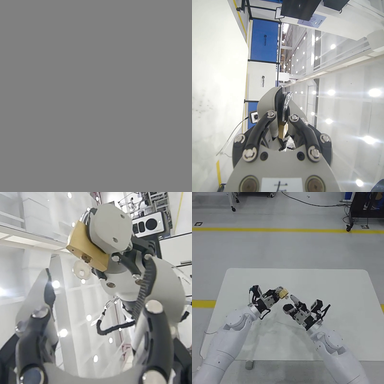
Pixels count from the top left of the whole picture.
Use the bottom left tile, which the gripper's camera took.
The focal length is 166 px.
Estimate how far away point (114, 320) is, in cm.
693.5
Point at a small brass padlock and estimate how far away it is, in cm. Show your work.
Location: (85, 247)
Edge pixels: (70, 233), (108, 259)
Apparent span = √((108 - 70)² + (259 - 233)²) = 46 px
Real span ≈ 6.2 cm
Distance from the camera = focal length · real span / apparent span = 166 · 6.2 / 46 = 22.4 cm
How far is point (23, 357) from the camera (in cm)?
7.8
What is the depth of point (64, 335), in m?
4.688
